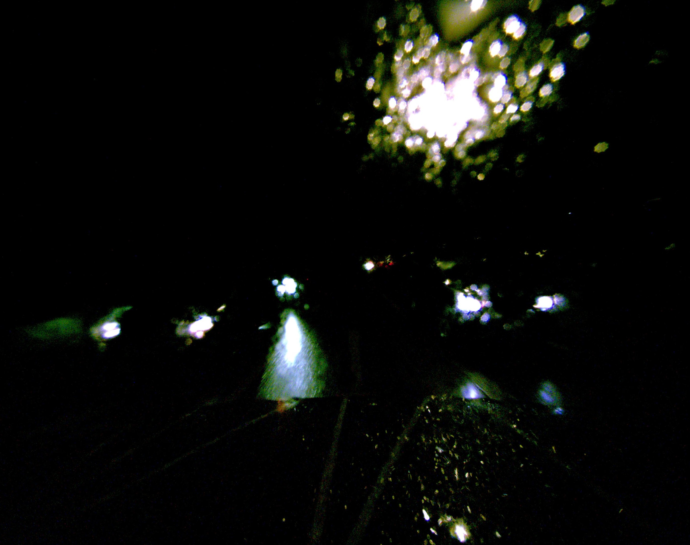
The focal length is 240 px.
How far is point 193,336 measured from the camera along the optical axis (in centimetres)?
373

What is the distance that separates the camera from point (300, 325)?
7418mm

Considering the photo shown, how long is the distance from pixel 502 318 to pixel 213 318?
498 cm

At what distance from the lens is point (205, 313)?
376 cm

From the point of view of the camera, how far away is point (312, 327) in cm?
704

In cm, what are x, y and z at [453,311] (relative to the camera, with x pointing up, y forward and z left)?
(-70, 471, -208)

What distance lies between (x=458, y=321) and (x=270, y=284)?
4745 mm

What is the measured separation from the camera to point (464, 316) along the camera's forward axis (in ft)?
15.1

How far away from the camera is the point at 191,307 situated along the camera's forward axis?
164 inches

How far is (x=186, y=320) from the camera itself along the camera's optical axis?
3.75 meters

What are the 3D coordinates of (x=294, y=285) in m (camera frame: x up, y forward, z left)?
(-0.46, 11.04, 2.38)

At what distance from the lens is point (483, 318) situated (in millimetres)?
4465

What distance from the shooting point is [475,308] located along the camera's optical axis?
14.8ft

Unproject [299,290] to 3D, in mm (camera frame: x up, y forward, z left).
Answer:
(-749, 11695, 2282)
